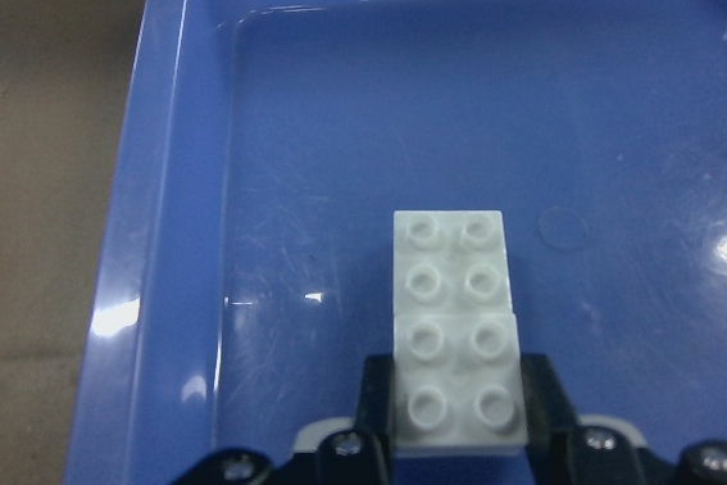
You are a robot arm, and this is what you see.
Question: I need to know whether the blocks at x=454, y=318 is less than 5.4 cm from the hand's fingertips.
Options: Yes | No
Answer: Yes

